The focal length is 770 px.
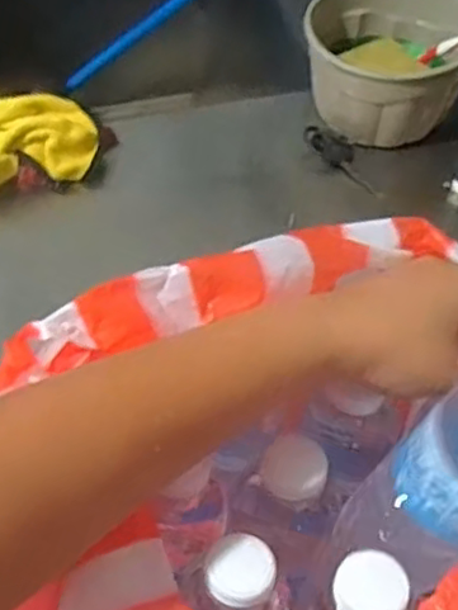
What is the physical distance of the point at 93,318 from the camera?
0.341 metres

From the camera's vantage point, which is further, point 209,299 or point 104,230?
point 104,230

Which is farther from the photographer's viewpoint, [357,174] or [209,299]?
[357,174]

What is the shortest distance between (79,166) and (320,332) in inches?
19.99

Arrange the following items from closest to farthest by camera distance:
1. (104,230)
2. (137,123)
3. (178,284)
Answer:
(178,284), (104,230), (137,123)

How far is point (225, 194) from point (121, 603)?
57.5 cm

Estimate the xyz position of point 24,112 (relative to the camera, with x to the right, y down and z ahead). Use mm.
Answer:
(-209, -194, 781)

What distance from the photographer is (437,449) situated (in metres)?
0.321

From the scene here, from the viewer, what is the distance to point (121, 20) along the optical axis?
1.383 meters

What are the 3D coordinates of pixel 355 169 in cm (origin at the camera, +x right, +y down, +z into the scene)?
(13.0, -14.0, 83.6)

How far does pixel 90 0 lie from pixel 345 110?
0.699 metres

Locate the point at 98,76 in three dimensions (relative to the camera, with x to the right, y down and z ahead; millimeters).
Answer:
(-218, -372, 1282)

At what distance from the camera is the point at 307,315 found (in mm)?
338

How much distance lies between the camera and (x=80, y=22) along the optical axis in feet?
4.435

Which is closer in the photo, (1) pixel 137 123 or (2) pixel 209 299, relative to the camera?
(2) pixel 209 299

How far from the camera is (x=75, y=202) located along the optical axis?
0.780 m

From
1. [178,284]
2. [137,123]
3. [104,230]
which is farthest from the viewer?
[137,123]

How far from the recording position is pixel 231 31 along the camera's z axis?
122.0 cm

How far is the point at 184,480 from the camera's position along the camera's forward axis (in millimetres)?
360

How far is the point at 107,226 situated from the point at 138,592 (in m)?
0.504

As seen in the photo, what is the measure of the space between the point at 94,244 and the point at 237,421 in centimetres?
46.9

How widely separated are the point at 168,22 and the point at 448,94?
1.861 ft

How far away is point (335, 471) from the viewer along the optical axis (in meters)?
0.421
